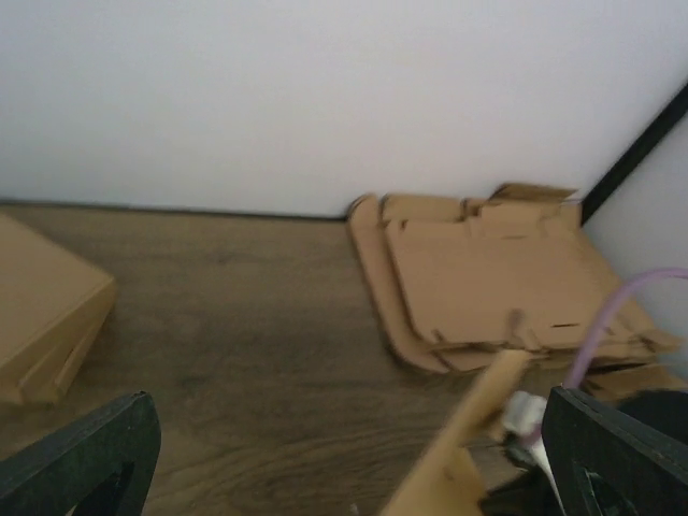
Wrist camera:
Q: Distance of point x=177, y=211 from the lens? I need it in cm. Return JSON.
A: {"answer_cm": 68}
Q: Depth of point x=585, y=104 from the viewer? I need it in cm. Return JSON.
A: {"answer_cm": 72}
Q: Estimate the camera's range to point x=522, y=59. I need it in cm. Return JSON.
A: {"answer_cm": 62}
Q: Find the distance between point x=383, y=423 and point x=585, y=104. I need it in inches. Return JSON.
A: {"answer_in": 25}
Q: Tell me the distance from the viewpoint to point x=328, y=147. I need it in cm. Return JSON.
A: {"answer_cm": 67}
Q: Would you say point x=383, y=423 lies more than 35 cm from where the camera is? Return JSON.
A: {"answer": true}
